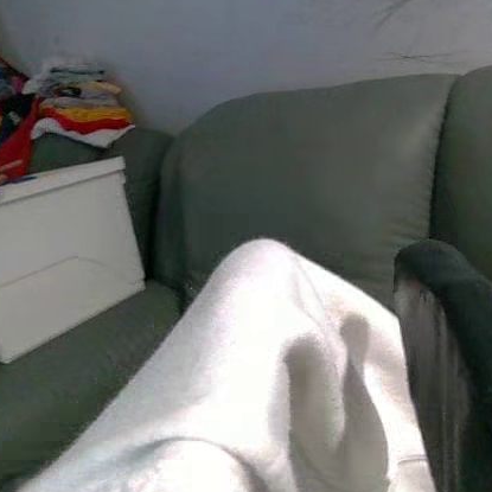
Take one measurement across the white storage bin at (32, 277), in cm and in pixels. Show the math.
True size ≈ 28.5 cm
Opposite edges: (13, 184), (46, 342)
Apparent size = √((46 − 13)² + (342 − 184)²) = 161 px
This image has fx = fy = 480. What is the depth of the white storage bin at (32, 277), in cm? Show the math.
Distance from the camera = focal length × true size ÷ apparent size = 480 × 28.5 ÷ 161 = 85.0 cm
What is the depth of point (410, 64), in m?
0.90
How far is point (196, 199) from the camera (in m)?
0.90
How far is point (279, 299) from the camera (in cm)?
8.2
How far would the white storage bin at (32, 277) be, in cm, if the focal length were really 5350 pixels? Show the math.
Distance from the camera = focal length × true size ÷ apparent size = 5350 × 28.5 ÷ 161 = 947.0 cm
